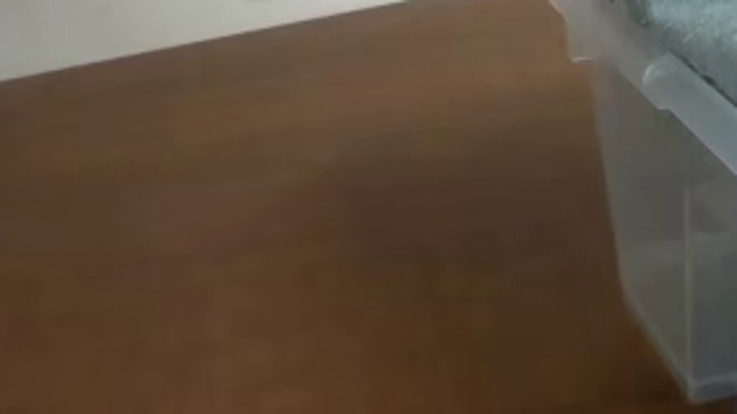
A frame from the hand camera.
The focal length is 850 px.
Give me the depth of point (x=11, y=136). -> It's roughly 55.1 cm from the lens.
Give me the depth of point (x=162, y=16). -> It's roughly 61.0 cm from the lens.
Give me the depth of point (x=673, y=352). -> It's roughly 31.4 cm from the lens.
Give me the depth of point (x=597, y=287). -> It's roughly 35.2 cm from the lens.
